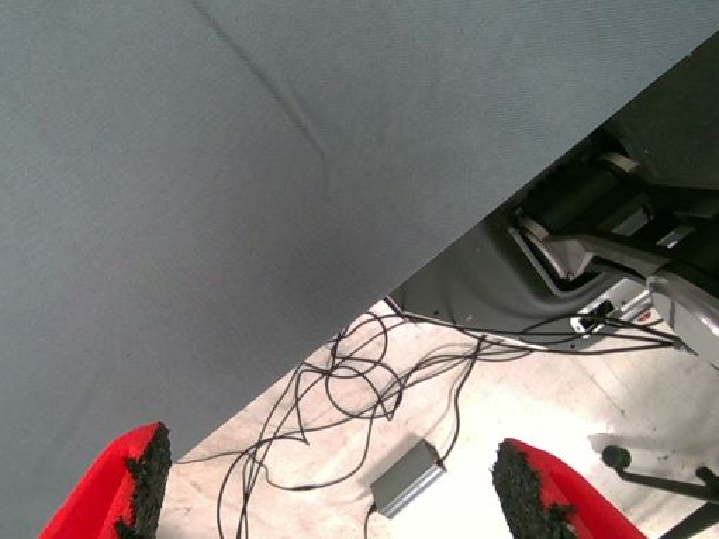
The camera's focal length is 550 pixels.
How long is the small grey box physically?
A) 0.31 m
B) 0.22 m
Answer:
B) 0.22 m
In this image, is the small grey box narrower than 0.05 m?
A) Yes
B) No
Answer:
B) No
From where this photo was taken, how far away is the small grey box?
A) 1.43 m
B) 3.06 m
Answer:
A) 1.43 m
